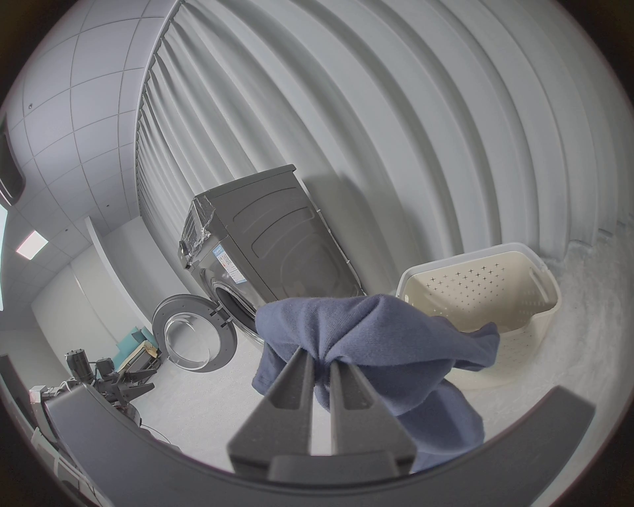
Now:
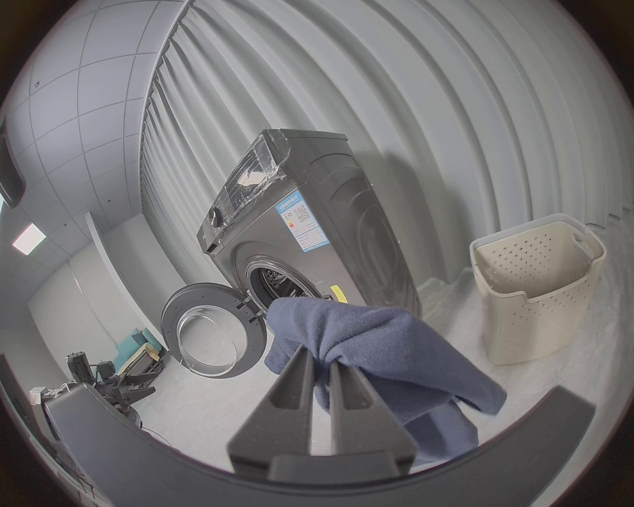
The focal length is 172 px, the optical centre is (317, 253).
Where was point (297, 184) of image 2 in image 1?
[219, 239]
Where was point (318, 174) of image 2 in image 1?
[242, 224]
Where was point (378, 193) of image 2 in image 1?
[333, 213]
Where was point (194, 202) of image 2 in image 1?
[184, 211]
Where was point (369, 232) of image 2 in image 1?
[298, 263]
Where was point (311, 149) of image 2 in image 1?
[240, 199]
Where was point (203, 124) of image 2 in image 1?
[186, 142]
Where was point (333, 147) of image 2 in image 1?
[273, 185]
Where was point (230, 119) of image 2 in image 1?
[208, 139]
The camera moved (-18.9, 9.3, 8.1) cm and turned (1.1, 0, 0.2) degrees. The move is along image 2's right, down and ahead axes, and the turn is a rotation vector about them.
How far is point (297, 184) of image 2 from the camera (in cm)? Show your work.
Match in image 1: (219, 239)
Lens distortion: too large to triangulate
Depth by eye ≈ 27.8 cm
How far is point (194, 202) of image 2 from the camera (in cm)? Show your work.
Match in image 1: (184, 211)
Lens distortion: too large to triangulate
Depth by eye ≈ 138.9 cm
